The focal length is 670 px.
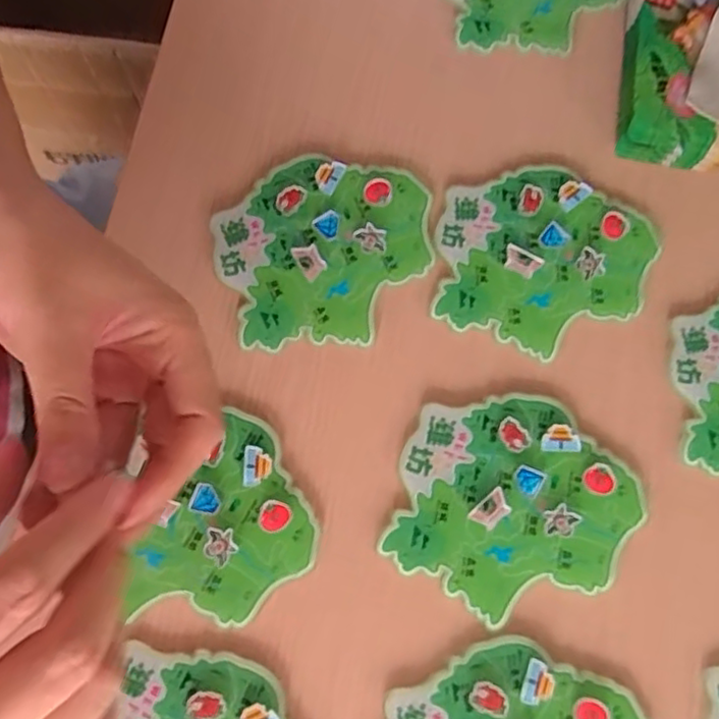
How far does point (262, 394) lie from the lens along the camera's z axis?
0.315 m

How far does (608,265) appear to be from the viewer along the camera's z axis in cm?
33.2

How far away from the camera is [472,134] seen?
0.350 m

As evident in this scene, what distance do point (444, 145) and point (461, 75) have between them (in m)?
0.048

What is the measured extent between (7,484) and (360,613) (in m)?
0.155

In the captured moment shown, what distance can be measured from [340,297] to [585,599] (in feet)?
0.581

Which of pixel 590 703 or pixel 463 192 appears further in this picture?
pixel 463 192

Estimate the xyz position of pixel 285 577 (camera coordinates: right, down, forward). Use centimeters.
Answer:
(-3.2, 9.6, 29.2)

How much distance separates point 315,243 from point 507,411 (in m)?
0.124

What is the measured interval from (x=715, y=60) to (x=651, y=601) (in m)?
0.264

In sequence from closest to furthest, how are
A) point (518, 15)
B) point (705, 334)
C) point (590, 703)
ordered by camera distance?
point (590, 703) → point (705, 334) → point (518, 15)

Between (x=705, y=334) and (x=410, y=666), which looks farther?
(x=705, y=334)

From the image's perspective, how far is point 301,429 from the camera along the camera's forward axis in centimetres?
31.3

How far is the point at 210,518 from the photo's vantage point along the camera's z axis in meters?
0.297

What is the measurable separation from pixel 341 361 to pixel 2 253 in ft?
0.503

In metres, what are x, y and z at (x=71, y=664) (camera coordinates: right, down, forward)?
(-0.073, 0.077, 0.169)

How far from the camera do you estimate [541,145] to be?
353 millimetres

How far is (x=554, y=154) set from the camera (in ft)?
1.160

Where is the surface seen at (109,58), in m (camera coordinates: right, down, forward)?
(-0.261, -0.314, 0.700)

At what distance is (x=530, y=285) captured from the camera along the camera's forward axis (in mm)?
329

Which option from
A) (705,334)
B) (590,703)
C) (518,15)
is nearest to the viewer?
(590,703)

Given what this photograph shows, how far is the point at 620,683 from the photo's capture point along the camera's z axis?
286 millimetres

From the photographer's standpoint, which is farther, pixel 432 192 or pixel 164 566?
pixel 432 192
